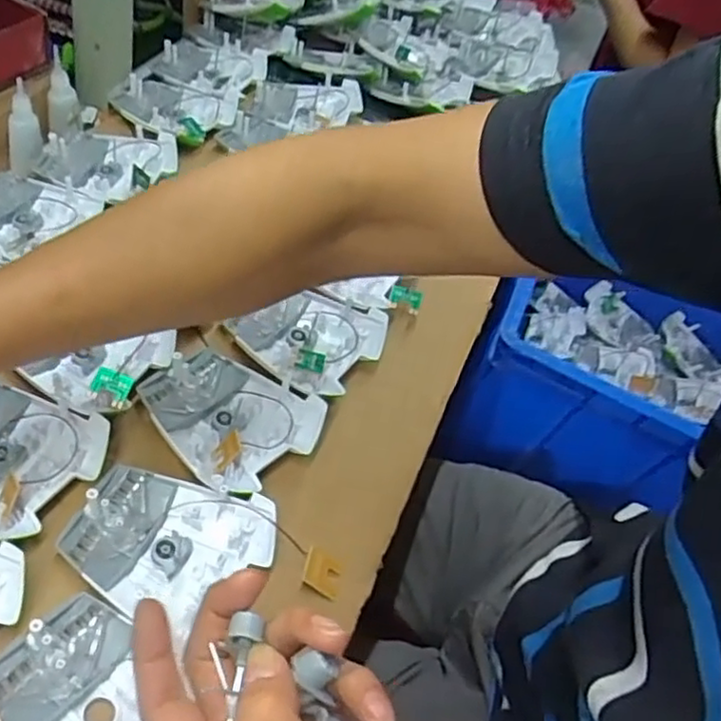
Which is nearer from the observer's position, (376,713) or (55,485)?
(376,713)

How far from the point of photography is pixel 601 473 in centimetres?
75.8

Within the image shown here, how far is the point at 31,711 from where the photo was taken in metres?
0.29

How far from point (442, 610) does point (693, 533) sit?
0.953 ft

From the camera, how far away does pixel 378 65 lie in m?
0.80

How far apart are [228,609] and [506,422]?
52.6 cm

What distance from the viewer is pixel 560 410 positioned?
0.72 meters

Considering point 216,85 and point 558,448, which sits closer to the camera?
point 216,85

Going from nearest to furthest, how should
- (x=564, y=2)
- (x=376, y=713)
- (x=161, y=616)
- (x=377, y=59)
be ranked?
(x=376, y=713), (x=161, y=616), (x=377, y=59), (x=564, y=2)

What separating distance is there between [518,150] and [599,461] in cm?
52.2

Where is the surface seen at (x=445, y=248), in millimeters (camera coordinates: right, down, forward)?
(36, -50, 329)

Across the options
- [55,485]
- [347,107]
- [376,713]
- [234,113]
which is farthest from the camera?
[347,107]

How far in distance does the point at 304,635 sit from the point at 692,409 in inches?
30.88

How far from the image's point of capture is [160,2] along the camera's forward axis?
822 mm

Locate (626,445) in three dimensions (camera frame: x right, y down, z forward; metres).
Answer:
(0.252, 0.088, 0.717)

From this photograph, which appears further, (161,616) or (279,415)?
(279,415)

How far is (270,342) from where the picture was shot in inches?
19.93

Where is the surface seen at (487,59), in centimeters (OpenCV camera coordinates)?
(13.7, -34.6, 86.1)

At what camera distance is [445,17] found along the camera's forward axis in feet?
3.12

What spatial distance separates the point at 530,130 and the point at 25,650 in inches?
13.19

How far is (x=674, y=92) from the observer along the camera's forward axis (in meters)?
0.28

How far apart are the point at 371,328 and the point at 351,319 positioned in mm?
17

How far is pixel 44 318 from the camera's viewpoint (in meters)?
0.28
